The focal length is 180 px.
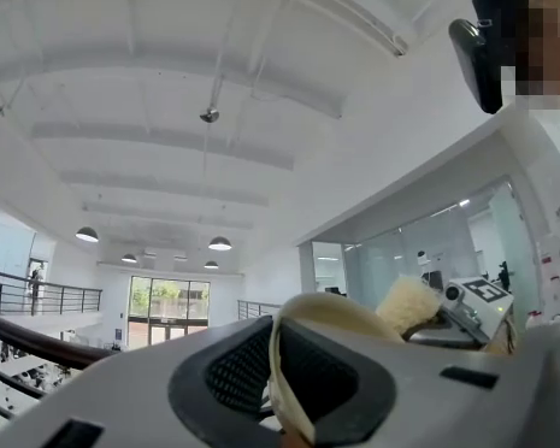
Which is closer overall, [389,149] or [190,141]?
[389,149]

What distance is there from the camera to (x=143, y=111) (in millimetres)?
2265

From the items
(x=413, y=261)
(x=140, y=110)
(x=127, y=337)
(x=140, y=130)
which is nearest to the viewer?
(x=140, y=110)

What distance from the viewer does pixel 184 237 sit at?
629.0 centimetres

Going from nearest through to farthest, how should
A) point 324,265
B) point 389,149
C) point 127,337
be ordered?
point 389,149 → point 324,265 → point 127,337

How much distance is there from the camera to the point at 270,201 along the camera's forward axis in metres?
4.992

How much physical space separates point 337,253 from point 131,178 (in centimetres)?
563.3

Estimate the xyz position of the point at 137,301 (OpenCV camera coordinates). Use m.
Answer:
(-5.753, 3.137, 5.896)

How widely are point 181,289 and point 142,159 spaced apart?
17.031 ft

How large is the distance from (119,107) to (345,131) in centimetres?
361.1

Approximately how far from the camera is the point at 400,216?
10.458ft

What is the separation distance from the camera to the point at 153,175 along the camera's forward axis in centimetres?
376.1

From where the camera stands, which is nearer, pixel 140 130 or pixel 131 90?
pixel 131 90

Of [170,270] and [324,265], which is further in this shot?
[170,270]

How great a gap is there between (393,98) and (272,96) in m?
1.514

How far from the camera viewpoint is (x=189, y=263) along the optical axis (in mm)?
6459

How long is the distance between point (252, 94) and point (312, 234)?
233.8cm

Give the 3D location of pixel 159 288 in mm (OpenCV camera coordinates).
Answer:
(-4787, 2557, 6218)

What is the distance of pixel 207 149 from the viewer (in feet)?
10.482

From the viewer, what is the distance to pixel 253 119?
2.776 m

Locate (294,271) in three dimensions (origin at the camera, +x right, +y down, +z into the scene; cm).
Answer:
(31.7, 103.4, 388.0)

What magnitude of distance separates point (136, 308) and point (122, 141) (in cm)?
655.9

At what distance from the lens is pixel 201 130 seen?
9.621 feet
